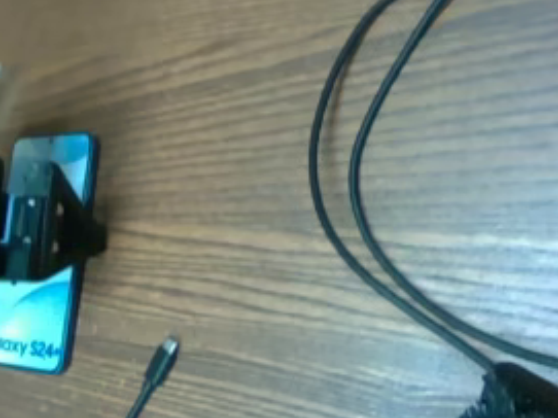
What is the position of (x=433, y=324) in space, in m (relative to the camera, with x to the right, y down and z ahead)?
(0.070, 0.053, 0.339)

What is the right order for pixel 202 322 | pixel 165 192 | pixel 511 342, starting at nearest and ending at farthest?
pixel 511 342, pixel 202 322, pixel 165 192

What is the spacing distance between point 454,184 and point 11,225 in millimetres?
229

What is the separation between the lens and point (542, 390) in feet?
0.30

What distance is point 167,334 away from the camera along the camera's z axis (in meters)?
0.39

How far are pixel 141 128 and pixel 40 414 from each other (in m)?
0.19

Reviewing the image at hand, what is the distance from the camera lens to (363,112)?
1.232 ft

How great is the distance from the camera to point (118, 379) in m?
0.40

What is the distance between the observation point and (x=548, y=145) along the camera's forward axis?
338 mm

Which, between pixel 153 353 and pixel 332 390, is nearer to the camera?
pixel 332 390

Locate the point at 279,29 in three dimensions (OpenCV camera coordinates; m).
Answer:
(-0.001, -0.109, 0.406)

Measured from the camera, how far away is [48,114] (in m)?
0.46

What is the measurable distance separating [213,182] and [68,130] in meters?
0.12

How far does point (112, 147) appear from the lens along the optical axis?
434mm

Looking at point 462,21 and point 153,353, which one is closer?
point 462,21

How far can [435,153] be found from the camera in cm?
35.7

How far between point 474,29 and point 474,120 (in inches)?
1.96

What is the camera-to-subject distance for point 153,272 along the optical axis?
40.2cm

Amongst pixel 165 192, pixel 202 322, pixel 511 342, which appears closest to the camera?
pixel 511 342

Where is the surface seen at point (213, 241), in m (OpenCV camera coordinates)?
(-0.040, 0.019, 0.392)

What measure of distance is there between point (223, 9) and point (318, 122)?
0.12 meters

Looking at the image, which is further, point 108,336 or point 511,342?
point 108,336

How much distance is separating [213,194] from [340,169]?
7.8 centimetres
